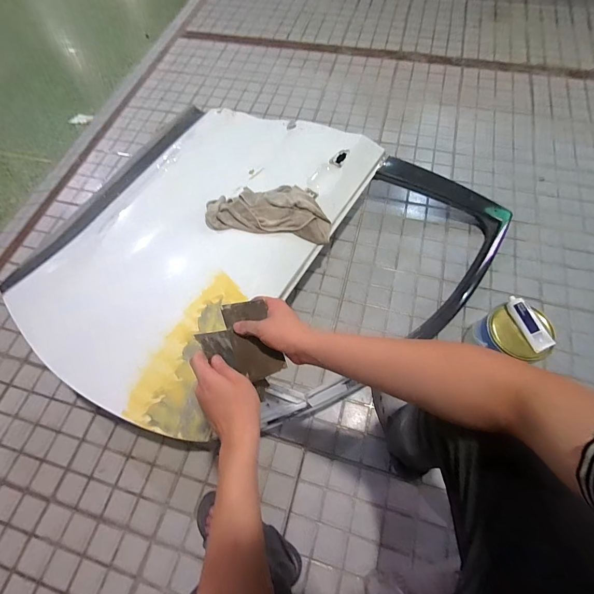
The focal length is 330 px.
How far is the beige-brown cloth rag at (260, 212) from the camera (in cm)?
101.8
